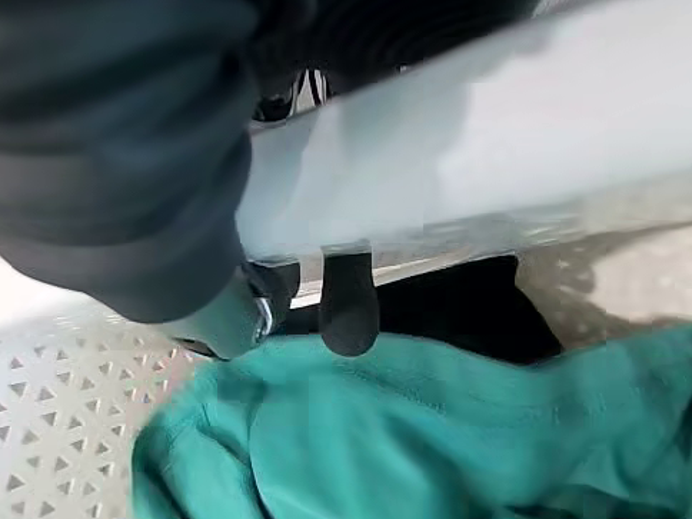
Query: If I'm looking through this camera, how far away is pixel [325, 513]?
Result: 14.6 cm
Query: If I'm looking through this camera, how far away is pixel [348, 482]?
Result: 14.9 cm
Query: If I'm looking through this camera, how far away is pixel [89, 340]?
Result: 16.8 cm
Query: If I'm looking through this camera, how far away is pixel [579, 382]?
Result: 15.5 cm
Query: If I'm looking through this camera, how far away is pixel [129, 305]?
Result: 6.7 cm
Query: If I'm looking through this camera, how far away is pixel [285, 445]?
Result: 15.7 cm
